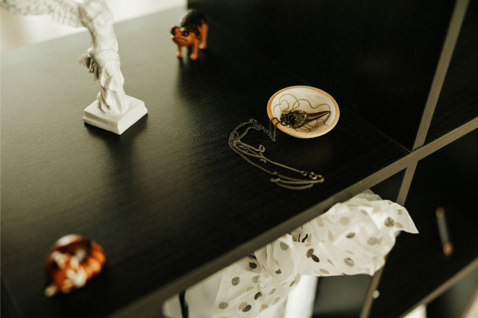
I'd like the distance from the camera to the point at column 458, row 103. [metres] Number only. 0.70
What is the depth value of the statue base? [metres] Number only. 0.65
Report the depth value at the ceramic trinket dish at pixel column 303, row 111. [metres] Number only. 0.67
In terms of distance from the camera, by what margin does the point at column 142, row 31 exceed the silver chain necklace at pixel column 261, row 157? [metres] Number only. 0.23
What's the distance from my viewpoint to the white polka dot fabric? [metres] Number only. 0.64
